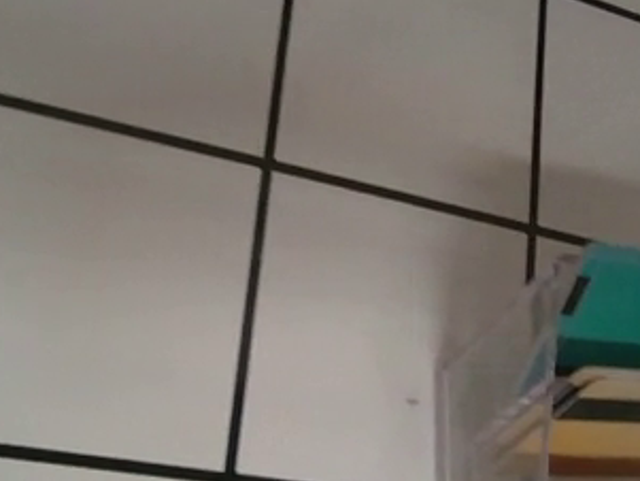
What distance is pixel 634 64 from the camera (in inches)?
13.49

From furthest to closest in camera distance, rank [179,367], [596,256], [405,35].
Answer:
1. [405,35]
2. [179,367]
3. [596,256]

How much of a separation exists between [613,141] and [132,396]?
206 mm

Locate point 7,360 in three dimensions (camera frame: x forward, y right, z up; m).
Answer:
(0.229, -0.087, -0.033)

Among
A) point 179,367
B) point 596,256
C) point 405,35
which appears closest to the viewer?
point 596,256

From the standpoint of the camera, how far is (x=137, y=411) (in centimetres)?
23.8

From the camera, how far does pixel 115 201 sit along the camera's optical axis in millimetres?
253

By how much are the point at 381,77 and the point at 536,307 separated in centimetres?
10.5

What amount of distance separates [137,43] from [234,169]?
4.9cm

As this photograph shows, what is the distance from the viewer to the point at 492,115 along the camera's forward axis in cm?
31.1

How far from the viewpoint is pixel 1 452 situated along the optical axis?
22.2cm

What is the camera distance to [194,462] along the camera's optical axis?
239mm

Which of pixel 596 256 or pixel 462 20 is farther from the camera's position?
pixel 462 20

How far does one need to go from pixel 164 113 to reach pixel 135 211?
34mm

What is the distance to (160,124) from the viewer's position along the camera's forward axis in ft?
0.87

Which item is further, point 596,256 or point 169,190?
point 169,190

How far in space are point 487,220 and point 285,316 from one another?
84 millimetres

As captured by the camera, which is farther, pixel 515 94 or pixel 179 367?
pixel 515 94

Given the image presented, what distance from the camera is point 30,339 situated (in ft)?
0.77

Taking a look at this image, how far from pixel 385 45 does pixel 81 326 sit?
0.14m

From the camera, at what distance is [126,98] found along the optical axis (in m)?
0.26

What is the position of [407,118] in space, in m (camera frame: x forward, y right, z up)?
(0.298, 0.030, 0.041)

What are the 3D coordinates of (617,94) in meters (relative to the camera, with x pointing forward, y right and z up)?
(0.336, 0.115, 0.056)
